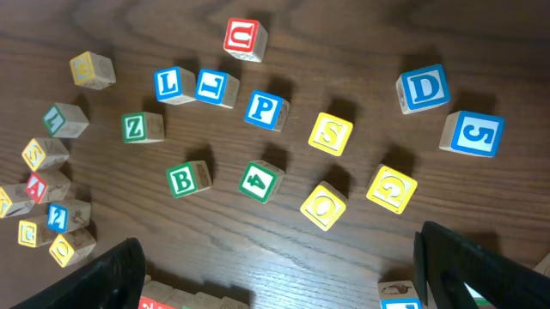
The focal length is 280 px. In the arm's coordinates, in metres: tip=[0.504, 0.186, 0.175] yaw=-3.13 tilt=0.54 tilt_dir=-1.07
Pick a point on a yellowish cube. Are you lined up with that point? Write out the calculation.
Yellowish cube: pixel (323, 206)
Spot straight below the gripper: (320, 202)
Error right in the picture ≈ 0.002 m
Error up in the picture ≈ -0.003 m
Picture right, in the arm's axes = (cos(yaw), sin(yaw)) = (cos(-3.13), sin(-3.13)) = (-1.000, -0.012)
Picture up, in the arm's axes = (-sin(yaw), cos(yaw)) = (0.012, -1.000)
Move = error right × picture right + error up × picture up = 0.002 × (-1.000, -0.012) + (-0.003) × (0.012, -1.000) = (-0.002, 0.003) m
New position = tip + move = (0.504, 0.186) + (-0.002, 0.003) = (0.502, 0.189) m
Distance to move = √((-0.002)² + 0.003²) = 0.004 m
Lined up (within 0.02 m)? 0.004 < 0.02, so yes
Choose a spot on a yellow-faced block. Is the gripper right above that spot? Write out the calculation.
Yellow-faced block: pixel (392, 188)
Spot straight below the gripper: (320, 202)
Error right in the picture ≈ 0.056 m
Error up in the picture ≈ 0.013 m
Picture right, in the arm's axes = (cos(yaw), sin(yaw)) = (cos(-3.13), sin(-3.13)) = (-1.000, -0.012)
Picture up, in the arm's axes = (-sin(yaw), cos(yaw)) = (0.012, -1.000)
Move = error right × picture right + error up × picture up = 0.056 × (-1.000, -0.012) + 0.013 × (0.012, -1.000) = (-0.056, -0.014) m
New position = tip + move = (0.504, 0.186) + (-0.056, -0.014) = (0.448, 0.172) m
Distance to move = √((-0.056)² + (-0.014)²) = 0.058 m
Lined up (within 0.02 m)? 0.058 ≥ 0.02, so no
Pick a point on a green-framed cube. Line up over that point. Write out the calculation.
Green-framed cube: pixel (264, 175)
Spot straight below the gripper: (320, 202)
Error right in the picture ≈ -0.051 m
Error up in the picture ≈ 0.023 m
Picture right, in the arm's axes = (cos(yaw), sin(yaw)) = (cos(-3.13), sin(-3.13)) = (-1.000, -0.012)
Picture up, in the arm's axes = (-sin(yaw), cos(yaw)) = (0.012, -1.000)
Move = error right × picture right + error up × picture up = -0.051 × (-1.000, -0.012) + 0.023 × (0.012, -1.000) = (0.051, -0.022) m
New position = tip + move = (0.504, 0.186) + (0.051, -0.022) = (0.555, 0.164) m
Distance to move = √(0.051² + (-0.022)²) = 0.056 m
Already lined up (within 0.02 m)? 0.056 ≥ 0.02, so no
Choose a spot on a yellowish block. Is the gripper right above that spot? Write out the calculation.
Yellowish block: pixel (73, 245)
Spot straight below the gripper: (320, 202)
Error right in the picture ≈ -0.286 m
Error up in the picture ≈ -0.063 m
Picture right, in the arm's axes = (cos(yaw), sin(yaw)) = (cos(-3.13), sin(-3.13)) = (-1.000, -0.012)
Picture up, in the arm's axes = (-sin(yaw), cos(yaw)) = (0.012, -1.000)
Move = error right × picture right + error up × picture up = -0.286 × (-1.000, -0.012) + (-0.063) × (0.012, -1.000) = (0.285, 0.066) m
New position = tip + move = (0.504, 0.186) + (0.285, 0.066) = (0.789, 0.252) m
Distance to move = √(0.285² + 0.066²) = 0.293 m
Lined up (within 0.02 m)? 0.293 ≥ 0.02, so no
